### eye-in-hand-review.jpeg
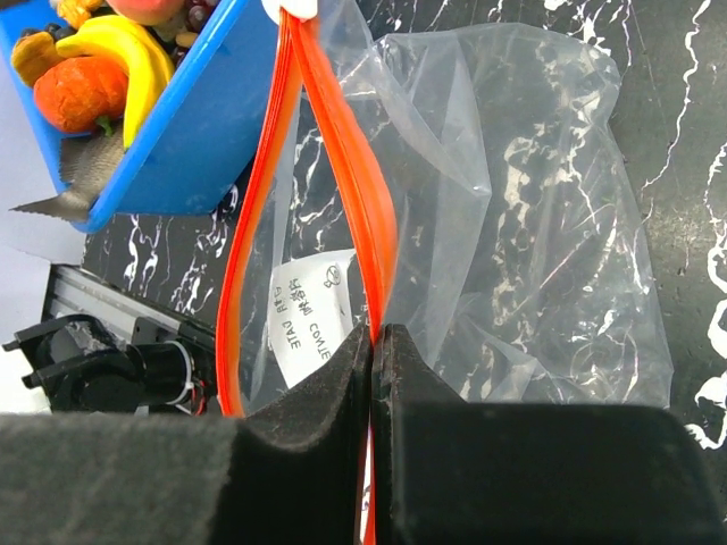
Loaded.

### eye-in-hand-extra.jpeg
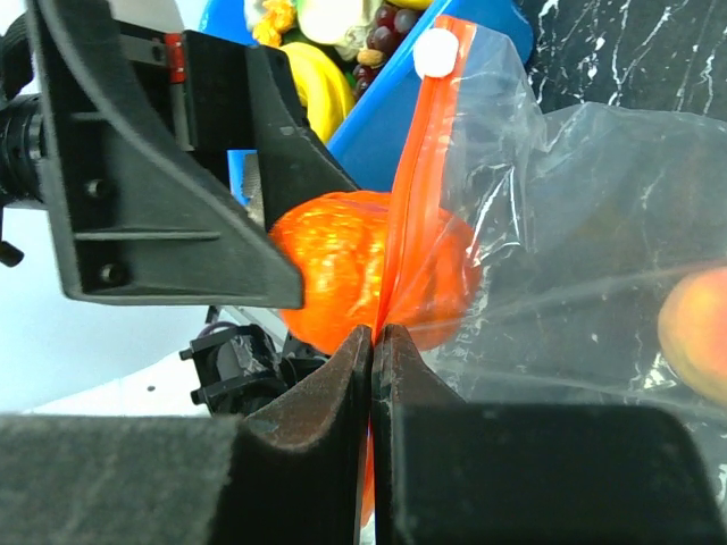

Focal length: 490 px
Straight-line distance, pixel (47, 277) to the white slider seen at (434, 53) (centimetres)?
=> Roughly 63.6 cm.
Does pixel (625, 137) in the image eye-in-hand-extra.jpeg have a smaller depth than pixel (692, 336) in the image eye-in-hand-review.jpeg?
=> No.
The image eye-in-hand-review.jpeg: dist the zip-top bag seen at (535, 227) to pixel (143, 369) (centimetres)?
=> Roughly 36.4 cm.
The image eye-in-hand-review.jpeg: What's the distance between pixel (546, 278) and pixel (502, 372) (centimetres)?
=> Roughly 7.2 cm.
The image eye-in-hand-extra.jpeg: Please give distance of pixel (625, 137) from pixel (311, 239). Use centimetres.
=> Roughly 25.8 cm.
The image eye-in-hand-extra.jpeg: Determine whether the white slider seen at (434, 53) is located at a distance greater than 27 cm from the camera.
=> No.
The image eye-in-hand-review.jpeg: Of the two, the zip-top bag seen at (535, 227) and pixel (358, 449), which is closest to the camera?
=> Pixel (358, 449).
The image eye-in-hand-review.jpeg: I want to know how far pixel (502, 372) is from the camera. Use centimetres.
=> Roughly 33.6 cm.
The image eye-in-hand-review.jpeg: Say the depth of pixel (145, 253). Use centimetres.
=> Roughly 60.1 cm.
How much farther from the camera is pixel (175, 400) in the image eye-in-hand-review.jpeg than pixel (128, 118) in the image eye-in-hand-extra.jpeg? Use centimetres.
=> 33.5 cm.
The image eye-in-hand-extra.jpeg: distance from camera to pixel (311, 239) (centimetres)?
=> Roughly 16.7 cm.
